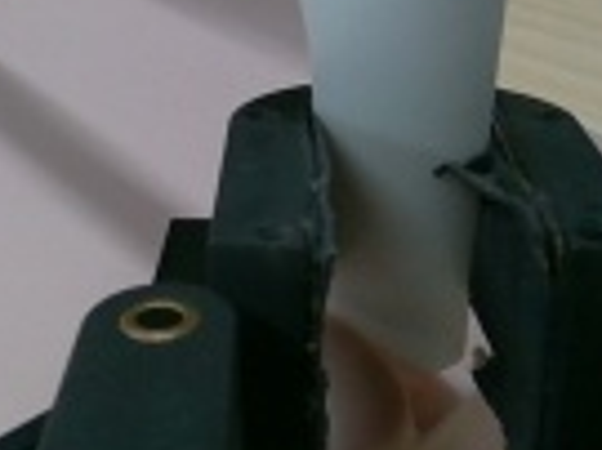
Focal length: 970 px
Q: The surface at (448, 6) is how far from the camera?
A: ~8.3 cm
Q: The surface at (109, 109) is how far from the camera?
A: ~17.8 cm
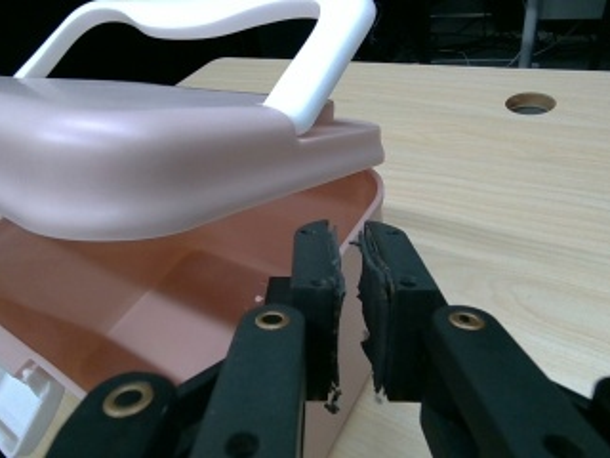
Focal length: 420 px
Q: The surface at (386, 199) is how far from the camera?
A: ~38.6 cm
Q: The surface at (406, 380) is how far from the camera?
A: ~7.3 cm
